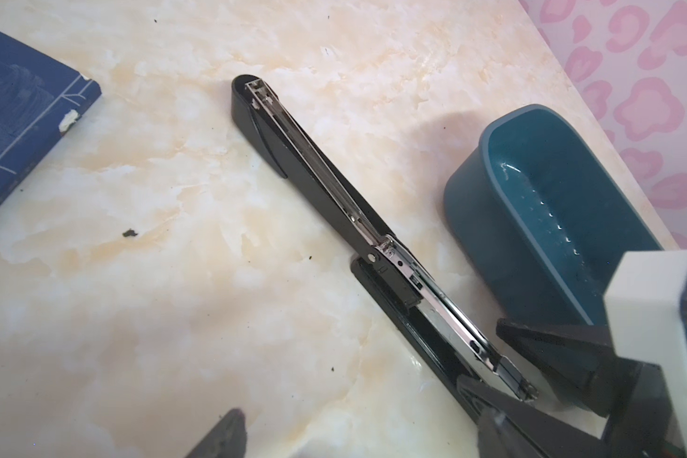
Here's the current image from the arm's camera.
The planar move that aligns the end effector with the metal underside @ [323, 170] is 2.2 centimetres to the left and 3.6 centimetres up.
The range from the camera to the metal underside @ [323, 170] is 21.1 centimetres.
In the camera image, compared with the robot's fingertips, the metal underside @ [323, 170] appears higher.
